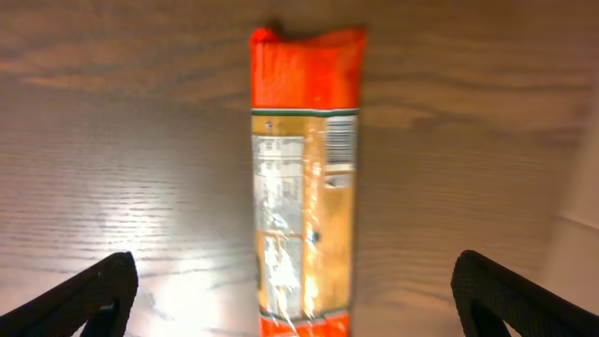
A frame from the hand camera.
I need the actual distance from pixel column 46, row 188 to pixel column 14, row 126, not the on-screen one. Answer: About 0.055 m
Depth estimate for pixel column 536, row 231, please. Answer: About 0.308 m
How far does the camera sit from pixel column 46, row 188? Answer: About 0.257 m
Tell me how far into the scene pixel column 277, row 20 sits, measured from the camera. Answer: About 0.246 m
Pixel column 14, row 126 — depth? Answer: About 0.245 m
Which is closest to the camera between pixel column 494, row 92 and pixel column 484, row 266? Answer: Pixel column 484, row 266
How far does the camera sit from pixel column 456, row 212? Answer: About 0.296 m
